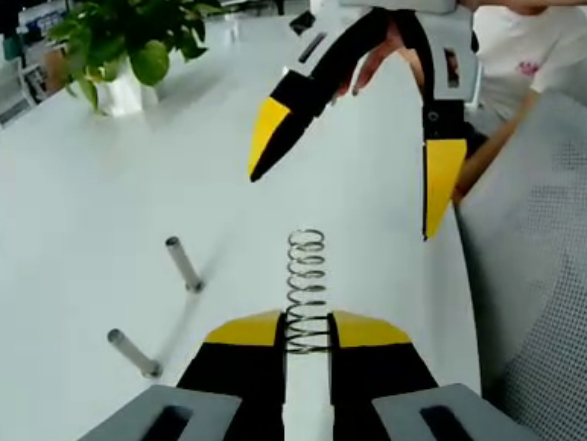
- range to point (242,177): 38.6 cm.
- range to point (342,212): 32.5 cm.
- range to point (224,295): 26.3 cm.
- range to point (288,409): 18.9 cm.
- range to point (113,216): 35.0 cm.
- range to point (534,190): 21.0 cm.
